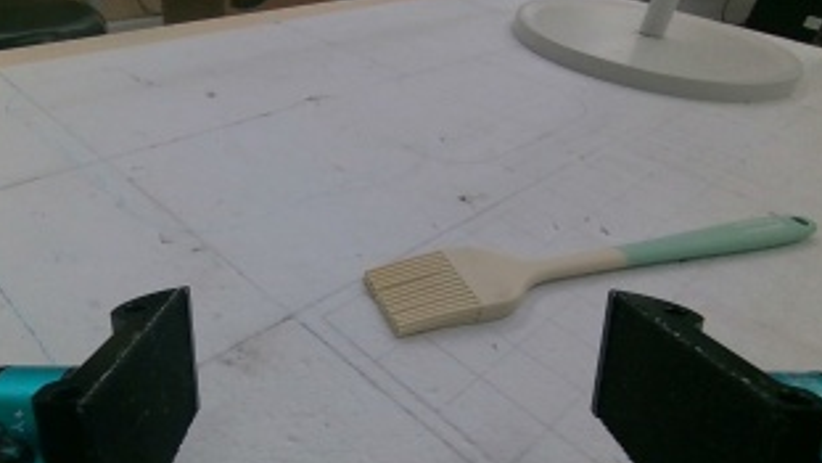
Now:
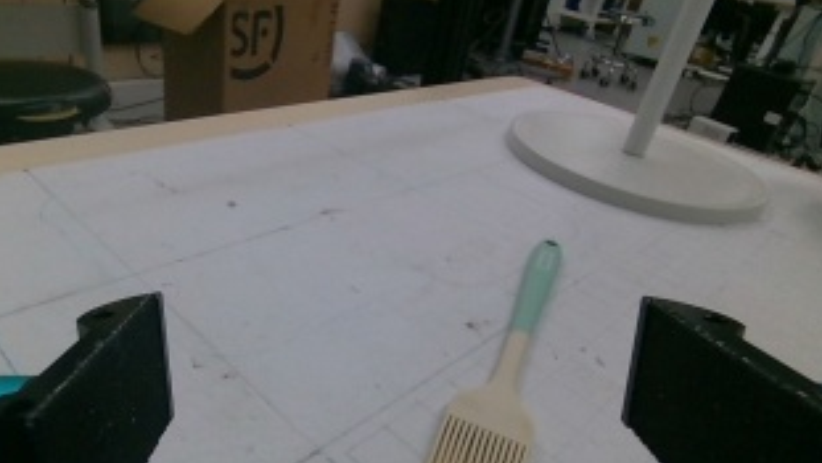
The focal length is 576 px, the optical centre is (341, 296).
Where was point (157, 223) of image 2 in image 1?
[130, 113]
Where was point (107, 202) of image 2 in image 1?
[77, 96]
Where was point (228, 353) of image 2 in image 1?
[199, 229]
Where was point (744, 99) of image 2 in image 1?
[782, 2]
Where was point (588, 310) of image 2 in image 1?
[593, 183]
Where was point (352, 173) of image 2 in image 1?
[343, 63]
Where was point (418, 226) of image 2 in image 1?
[412, 109]
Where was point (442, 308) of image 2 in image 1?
[434, 184]
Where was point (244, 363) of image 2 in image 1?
[216, 238]
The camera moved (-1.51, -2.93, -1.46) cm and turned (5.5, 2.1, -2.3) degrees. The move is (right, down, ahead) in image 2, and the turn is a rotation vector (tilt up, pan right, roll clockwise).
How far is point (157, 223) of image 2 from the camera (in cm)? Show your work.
Same point in image 1: (130, 113)
Lens distortion: small
With the camera's turn undone = (130, 113) rotated by (-5.5, -2.1, 2.3) degrees = (118, 162)
Parallax in y = 162 − 223 = -61 px
Pixels from centre = 162 − 296 = -134 px
Depth = (focal length × move down − pixels from centre × move ahead) / parallax = (576 × (-2.93) − (-134) × (-1.46)) / (-61) = (-1687.68 − 195.64) / (-61) = -1883.32 / (-61) = 30.9 cm
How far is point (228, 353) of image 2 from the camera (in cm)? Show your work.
Same point in image 1: (199, 229)
Lens distortion: small
With the camera's turn undone = (199, 229) rotated by (-5.5, -2.1, 2.3) degrees = (179, 278)
Parallax in y = 278 − 353 = -75 px
Pixels from centre = 278 − 296 = -18 px
Depth = (focal length × move down − pixels from centre × move ahead) / parallax = (576 × (-2.93) − (-18) × (-1.46)) / (-75) = (-1687.68 − 26.28) / (-75) = -1713.96 / (-75) = 22.9 cm
